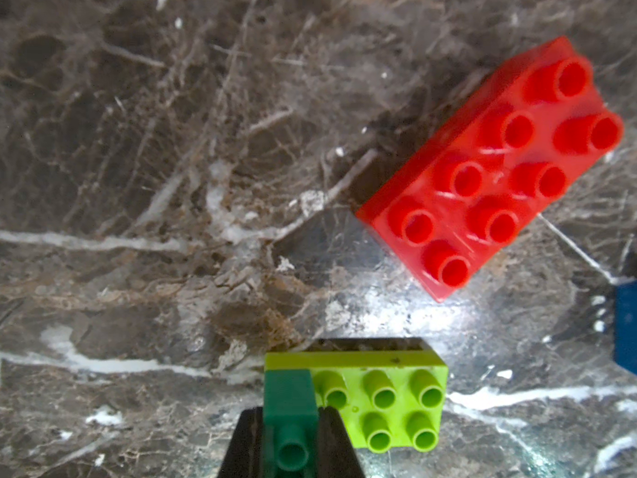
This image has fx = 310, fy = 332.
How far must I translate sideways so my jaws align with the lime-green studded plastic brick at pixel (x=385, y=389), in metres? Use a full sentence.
The left/right displacement of the lime-green studded plastic brick at pixel (x=385, y=389) relative to the tool tip is 0.031 m to the right.
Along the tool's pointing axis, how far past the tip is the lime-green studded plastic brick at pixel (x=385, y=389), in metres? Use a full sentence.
Counting only the direction the gripper points, the lime-green studded plastic brick at pixel (x=385, y=389) is ahead of the jaw tips by 0.008 m.
